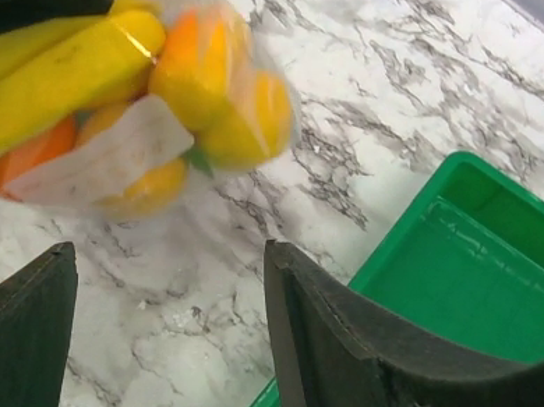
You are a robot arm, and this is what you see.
- The round yellow fruit at 250,137, left or right of the fingertips, and how much? Tell me briefly.
- About 4 centimetres to the right, I think.
- Which direction, left or right, aligns the end effector with the orange oblong fruit at 204,57? Tell me briefly.
- From what I can see, right.
- How far forward until the jaws are level with the round yellow fruit at 250,137? Tell me briefly.
- The round yellow fruit at 250,137: 16 centimetres.
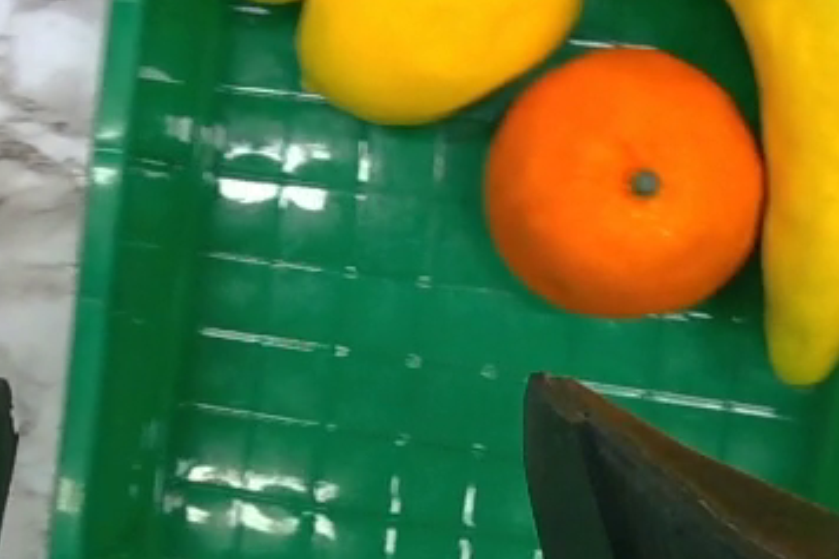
- The orange fruit, left or right of the fingertips, and how much? Tell me briefly.
- About 9 centimetres to the right, I think.
- How far forward until the jaws are level with the orange fruit? Tell me briefly.
- The orange fruit: 9 centimetres.
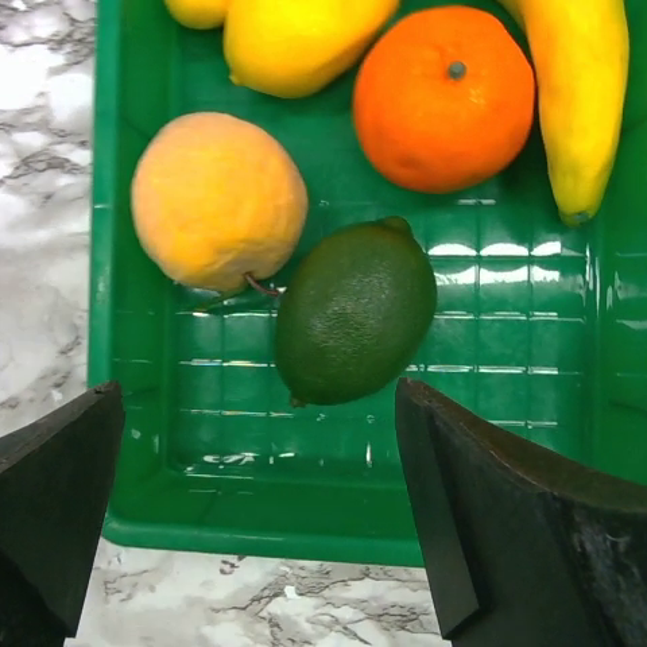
- The green tray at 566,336, left or right of the fingertips, and how much? Tell me briefly.
- About 15 centimetres to the right, I think.
- How far forward until the jaws are level with the green tray? Tell me briefly.
- The green tray: 8 centimetres.
